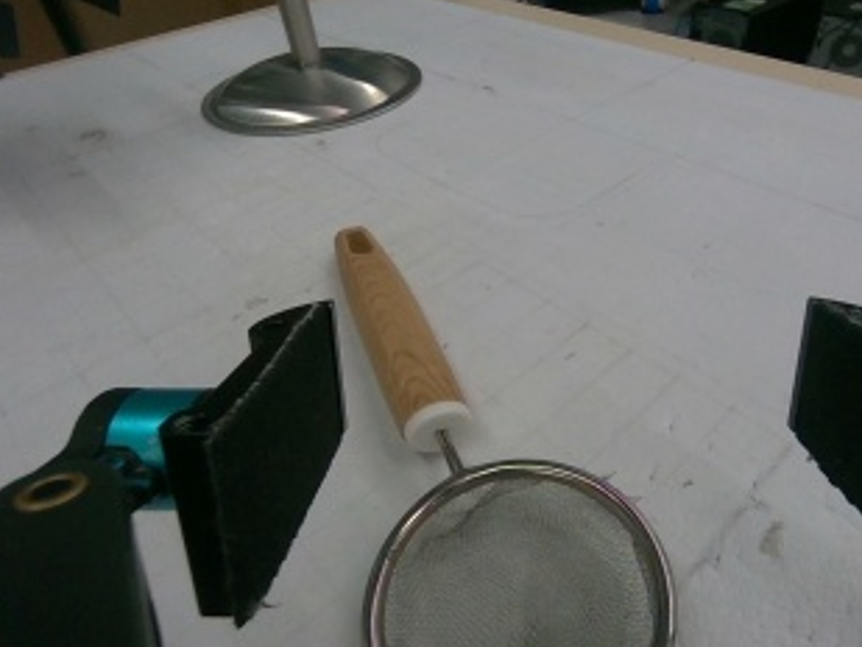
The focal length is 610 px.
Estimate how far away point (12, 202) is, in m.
0.320
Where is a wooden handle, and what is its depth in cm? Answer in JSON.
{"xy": [417, 377], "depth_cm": 17.7}
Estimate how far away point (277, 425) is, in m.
0.075
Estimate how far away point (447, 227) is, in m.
0.276
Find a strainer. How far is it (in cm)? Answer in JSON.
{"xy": [523, 561], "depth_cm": 15.4}
